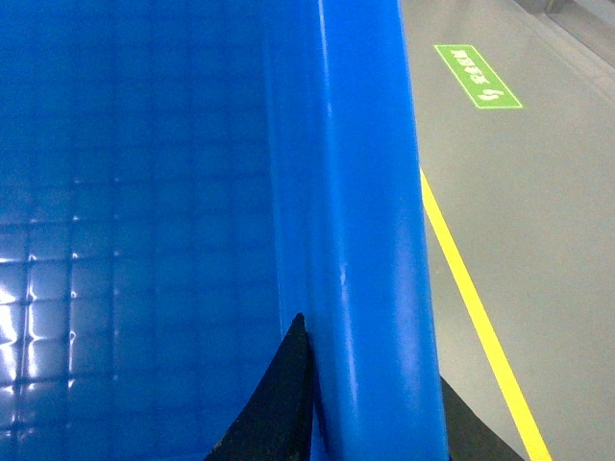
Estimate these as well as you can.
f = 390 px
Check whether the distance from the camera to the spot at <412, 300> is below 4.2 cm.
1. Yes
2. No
2
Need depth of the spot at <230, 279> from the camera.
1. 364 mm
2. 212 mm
2
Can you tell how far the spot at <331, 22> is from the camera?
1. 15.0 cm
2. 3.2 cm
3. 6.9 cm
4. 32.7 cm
3
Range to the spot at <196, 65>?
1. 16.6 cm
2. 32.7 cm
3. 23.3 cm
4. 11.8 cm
3
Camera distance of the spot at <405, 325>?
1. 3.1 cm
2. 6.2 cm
2
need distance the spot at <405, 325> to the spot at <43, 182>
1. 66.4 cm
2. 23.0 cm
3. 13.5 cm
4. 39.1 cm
2
